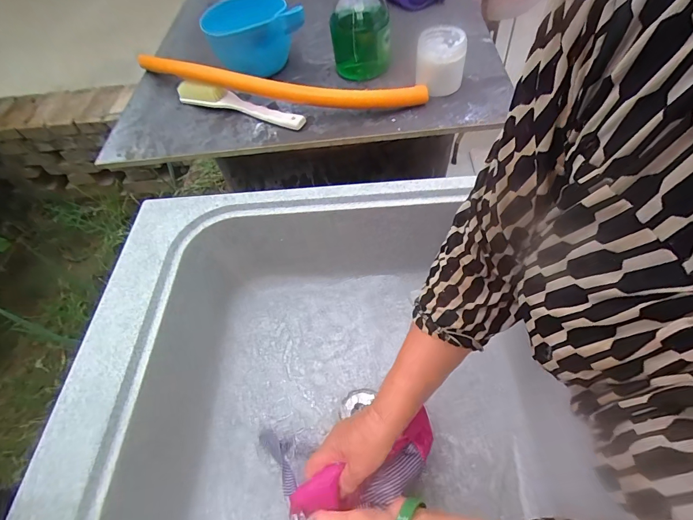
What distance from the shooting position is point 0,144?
155.3cm

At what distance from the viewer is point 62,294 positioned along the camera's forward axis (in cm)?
155.4

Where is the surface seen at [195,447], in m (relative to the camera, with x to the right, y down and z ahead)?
(-0.205, 0.255, 0.478)

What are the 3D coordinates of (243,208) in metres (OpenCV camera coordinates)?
(-0.143, -0.071, 0.488)

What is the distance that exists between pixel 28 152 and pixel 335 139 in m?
1.84

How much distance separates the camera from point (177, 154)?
0.50 m

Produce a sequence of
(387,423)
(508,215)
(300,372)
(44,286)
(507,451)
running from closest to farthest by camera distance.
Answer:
1. (508,215)
2. (387,423)
3. (507,451)
4. (300,372)
5. (44,286)

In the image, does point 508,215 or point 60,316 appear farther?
point 60,316

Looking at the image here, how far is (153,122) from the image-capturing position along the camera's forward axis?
552mm

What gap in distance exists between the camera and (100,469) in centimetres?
31.9

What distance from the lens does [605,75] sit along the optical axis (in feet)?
0.54

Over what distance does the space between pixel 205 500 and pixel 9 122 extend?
1.81 meters

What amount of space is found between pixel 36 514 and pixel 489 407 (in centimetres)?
50.1

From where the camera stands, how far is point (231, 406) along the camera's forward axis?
518 mm

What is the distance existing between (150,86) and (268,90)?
279mm

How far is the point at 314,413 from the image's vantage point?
1.686 feet

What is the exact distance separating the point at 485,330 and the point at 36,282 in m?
1.88

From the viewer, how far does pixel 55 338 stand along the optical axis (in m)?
1.28

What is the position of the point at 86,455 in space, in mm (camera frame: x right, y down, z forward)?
(-237, 178, 320)

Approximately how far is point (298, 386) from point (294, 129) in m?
0.38

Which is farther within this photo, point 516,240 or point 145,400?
point 145,400

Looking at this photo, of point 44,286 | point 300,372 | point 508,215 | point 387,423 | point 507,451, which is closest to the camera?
point 508,215
